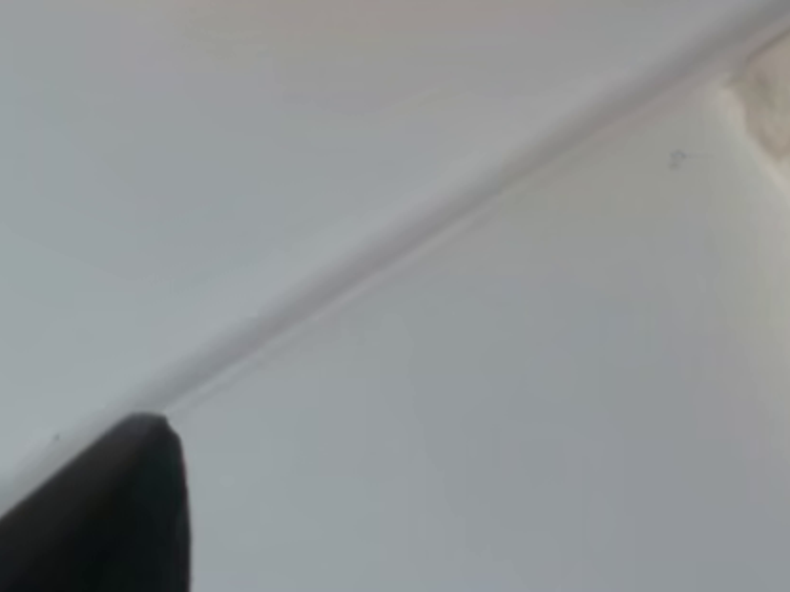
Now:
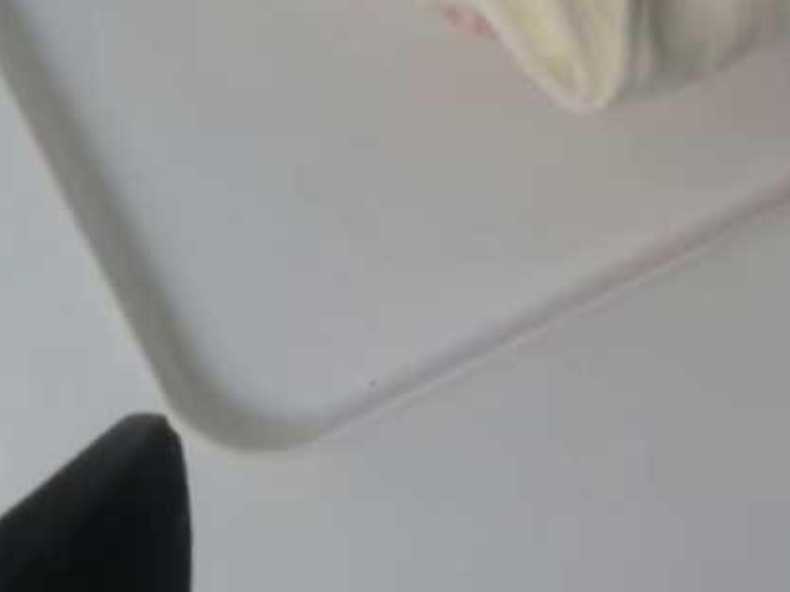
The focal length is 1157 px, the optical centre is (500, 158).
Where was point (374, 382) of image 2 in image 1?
[67, 448]
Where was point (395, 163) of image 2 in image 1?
[48, 168]
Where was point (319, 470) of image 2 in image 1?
hidden
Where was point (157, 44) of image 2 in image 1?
out of view
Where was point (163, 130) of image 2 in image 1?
out of view
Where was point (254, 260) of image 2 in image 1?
out of view
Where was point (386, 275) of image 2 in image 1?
[60, 314]
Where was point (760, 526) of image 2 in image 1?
[587, 552]
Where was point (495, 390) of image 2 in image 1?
[227, 436]
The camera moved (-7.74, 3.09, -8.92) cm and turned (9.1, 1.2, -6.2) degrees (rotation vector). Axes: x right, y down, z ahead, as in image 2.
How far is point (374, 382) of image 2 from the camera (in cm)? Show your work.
Match in image 1: (67, 448)
Lens distortion: small
With the camera's turn undone = (67, 448) rotated by (-9.1, -1.2, 6.2) degrees = (-25, 602)
Shift in x = -25 - 374 = -399 px
Pixels from centre = -25 - 500 = -525 px
Depth = (focal length × move right - pixels from centre × move ahead) / shift = (1157 × (-7.74) - (-525) × (-8.92)) / (-399) = (-8955.18 - 4683) / (-399) = -13638.18 / (-399) = 34.2 cm
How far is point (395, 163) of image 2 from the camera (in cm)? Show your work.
Match in image 1: (48, 168)
Lens distortion: small
With the camera's turn undone = (48, 168) rotated by (-9.1, -1.2, 6.2) degrees = (6, 303)
Shift in x = 6 - 395 = -389 px
Pixels from centre = 6 - 500 = -494 px
Depth = (focal length × move right - pixels from centre × move ahead) / shift = (1157 × (-7.74) - (-494) × (-8.92)) / (-389) = (-8955.18 - 4406.48) / (-389) = -13361.66 / (-389) = 34.3 cm
